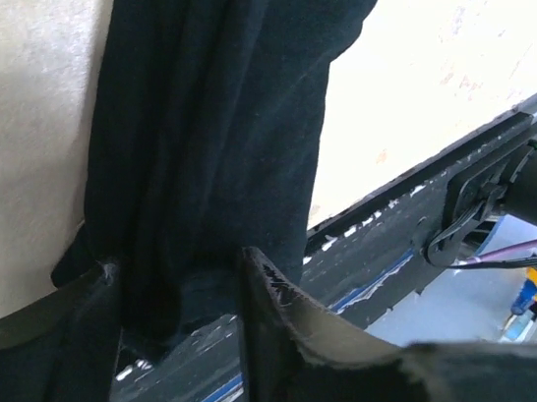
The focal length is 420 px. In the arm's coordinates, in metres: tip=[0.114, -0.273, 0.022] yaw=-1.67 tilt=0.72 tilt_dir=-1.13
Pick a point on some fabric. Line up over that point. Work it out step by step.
Fabric: pixel (236, 18)
Spot straight below the gripper: (190, 256)
Error right in the image ~ 0.018 m
Error up in the image ~ 0.077 m
Image right, in the arm's axes = (cos(yaw), sin(yaw)) = (cos(-1.67), sin(-1.67)) = (-0.099, -0.995)
Image up, in the arm's axes = (-sin(yaw), cos(yaw)) = (0.995, -0.099)
Move = error right * image right + error up * image up = 0.018 * (-0.099, -0.995) + 0.077 * (0.995, -0.099) = (0.075, -0.026) m
Goal = tip + move = (0.114, -0.273) + (0.075, -0.026) = (0.189, -0.299) m
Distance to move = sqrt(0.075**2 + (-0.026)**2) = 0.079 m
Lined up before the move (within 0.02 m)? 0.079 >= 0.02, so no
